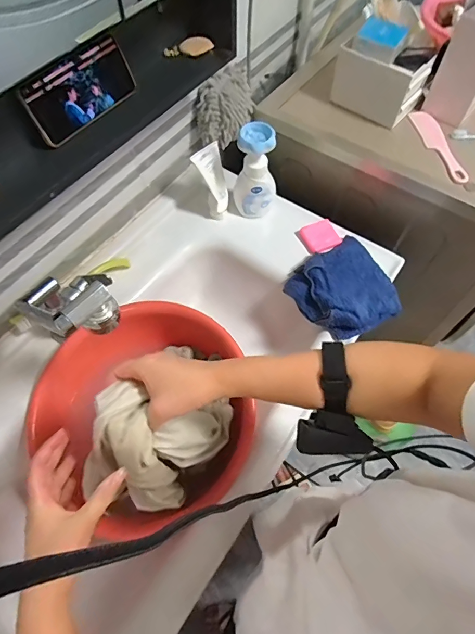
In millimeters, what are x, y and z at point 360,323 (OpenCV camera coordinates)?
(220, 12, 708)

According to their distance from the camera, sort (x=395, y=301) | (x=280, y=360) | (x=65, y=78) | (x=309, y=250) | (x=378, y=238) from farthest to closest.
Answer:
1. (x=378, y=238)
2. (x=309, y=250)
3. (x=395, y=301)
4. (x=65, y=78)
5. (x=280, y=360)

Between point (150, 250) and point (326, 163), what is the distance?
42.0 cm

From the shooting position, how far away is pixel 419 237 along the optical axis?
869mm

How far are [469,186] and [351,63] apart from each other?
0.333 meters

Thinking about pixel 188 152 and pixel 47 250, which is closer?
pixel 47 250

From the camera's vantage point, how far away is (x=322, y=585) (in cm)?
34.2

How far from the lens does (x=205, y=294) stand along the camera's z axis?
850mm

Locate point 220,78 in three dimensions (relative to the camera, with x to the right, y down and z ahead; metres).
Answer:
(-0.034, -0.471, 0.788)

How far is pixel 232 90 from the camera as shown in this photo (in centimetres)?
80.1

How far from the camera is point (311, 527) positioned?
1.477ft

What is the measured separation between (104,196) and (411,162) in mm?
604

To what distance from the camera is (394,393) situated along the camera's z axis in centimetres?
36.8

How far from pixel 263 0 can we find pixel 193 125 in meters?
0.277

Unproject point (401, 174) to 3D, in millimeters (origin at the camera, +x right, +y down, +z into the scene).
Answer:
(322, -279, 782)

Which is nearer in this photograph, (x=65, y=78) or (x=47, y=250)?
(x=65, y=78)

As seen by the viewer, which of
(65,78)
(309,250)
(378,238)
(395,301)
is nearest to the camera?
(65,78)

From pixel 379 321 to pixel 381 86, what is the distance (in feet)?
1.532

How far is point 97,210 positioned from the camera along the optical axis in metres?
0.730

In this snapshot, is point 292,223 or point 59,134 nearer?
point 59,134

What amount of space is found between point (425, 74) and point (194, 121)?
47.0cm

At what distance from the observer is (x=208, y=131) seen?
827 millimetres

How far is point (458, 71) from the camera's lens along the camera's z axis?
0.797 metres
